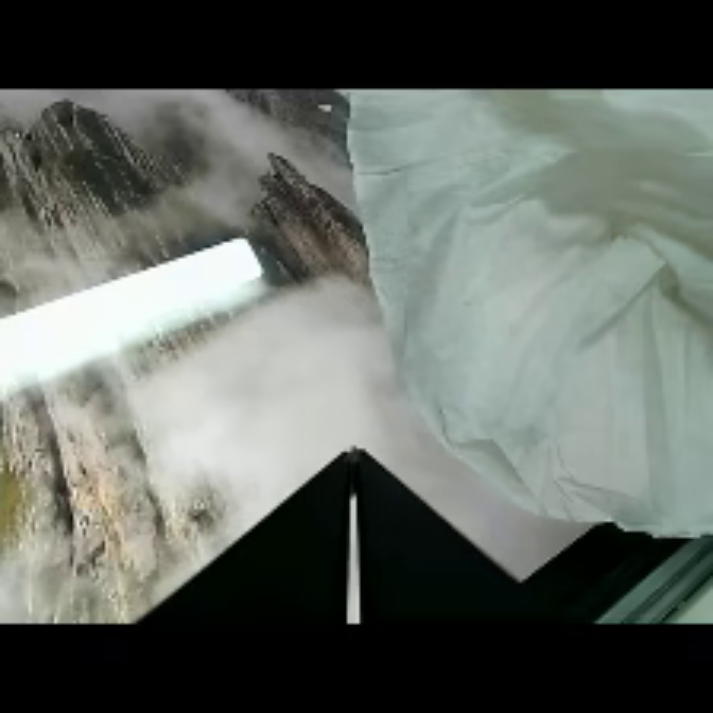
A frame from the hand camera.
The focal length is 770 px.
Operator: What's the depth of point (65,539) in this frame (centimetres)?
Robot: 52.3 centimetres
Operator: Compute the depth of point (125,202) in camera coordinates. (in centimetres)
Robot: 62.1 centimetres
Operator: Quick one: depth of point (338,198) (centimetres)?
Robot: 70.0 centimetres
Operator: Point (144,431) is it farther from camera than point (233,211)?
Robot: no
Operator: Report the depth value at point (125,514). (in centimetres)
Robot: 54.5 centimetres
